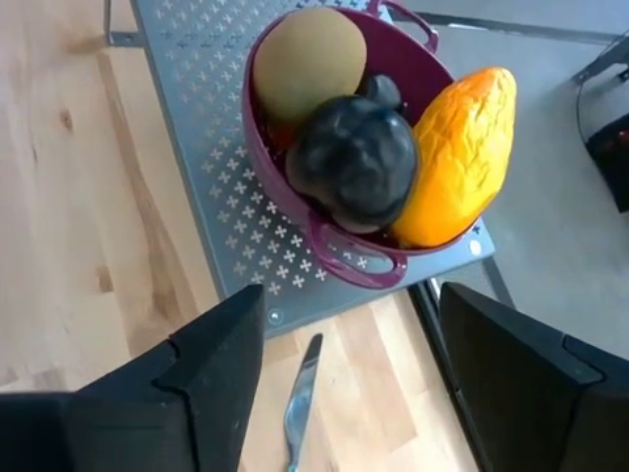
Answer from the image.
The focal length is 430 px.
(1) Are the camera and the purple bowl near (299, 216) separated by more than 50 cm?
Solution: no
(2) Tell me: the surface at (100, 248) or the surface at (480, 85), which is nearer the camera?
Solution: The surface at (480, 85) is closer.
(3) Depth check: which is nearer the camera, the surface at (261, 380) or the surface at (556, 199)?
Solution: The surface at (261, 380), I think.
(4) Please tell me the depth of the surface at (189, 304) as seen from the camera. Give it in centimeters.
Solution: About 35.5 cm.
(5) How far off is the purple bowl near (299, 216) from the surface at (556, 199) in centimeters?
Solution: Approximately 221.2 cm.
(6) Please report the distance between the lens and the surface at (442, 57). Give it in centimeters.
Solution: I'd say 205.4 cm.
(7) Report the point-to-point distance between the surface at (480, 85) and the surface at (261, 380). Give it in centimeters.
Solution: Close to 27.5 cm.
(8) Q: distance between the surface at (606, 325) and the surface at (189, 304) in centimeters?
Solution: ~213.9 cm
